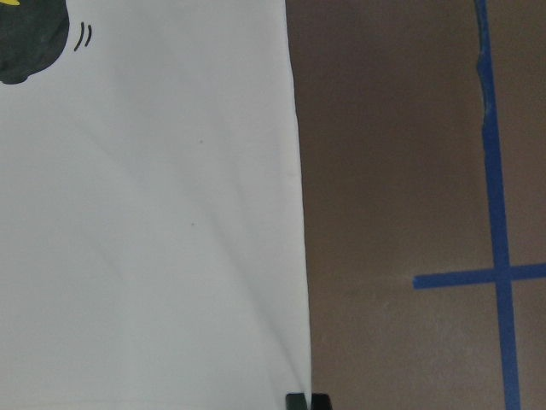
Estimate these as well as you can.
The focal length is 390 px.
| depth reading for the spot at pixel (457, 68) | 0.258 m |
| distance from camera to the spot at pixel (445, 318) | 0.276 m |
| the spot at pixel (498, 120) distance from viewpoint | 0.257 m |
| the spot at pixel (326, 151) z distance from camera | 0.276 m |
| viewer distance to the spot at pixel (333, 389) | 0.295 m |
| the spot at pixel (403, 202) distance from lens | 0.273 m |
